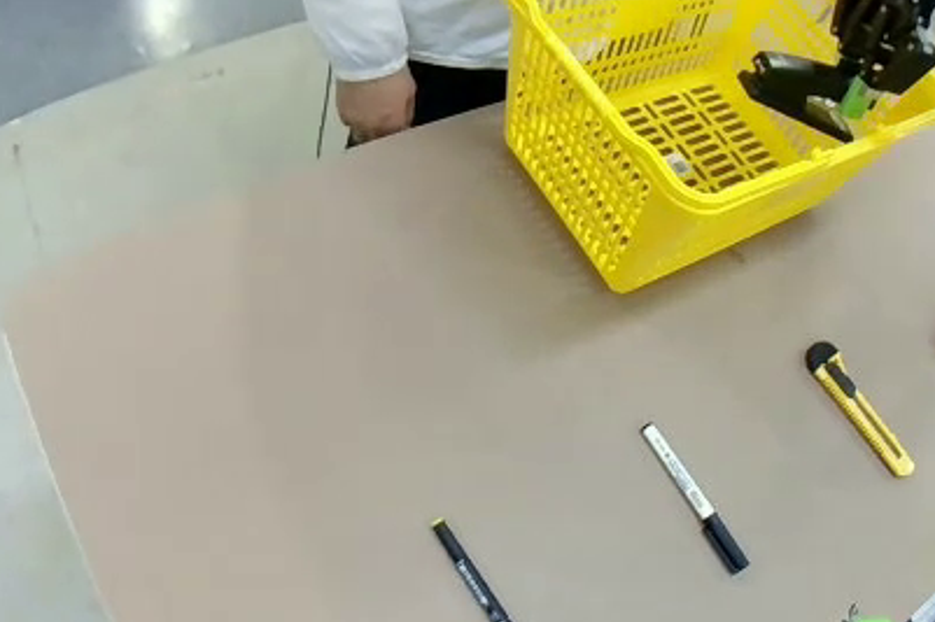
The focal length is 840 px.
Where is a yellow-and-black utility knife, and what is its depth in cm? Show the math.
Position in the image: (861, 408)
Edge pixels: (813, 346), (903, 477)
Apparent size = sqrt((903 - 813)^2 + (477 - 346)^2) = 159 px
True size: about 14.4 cm
Distance = focal length * true size / apparent size = 840 * 14.4 / 159 = 76.1 cm
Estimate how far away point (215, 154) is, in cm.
172.7
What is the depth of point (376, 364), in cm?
63.4
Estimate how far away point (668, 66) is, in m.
0.804
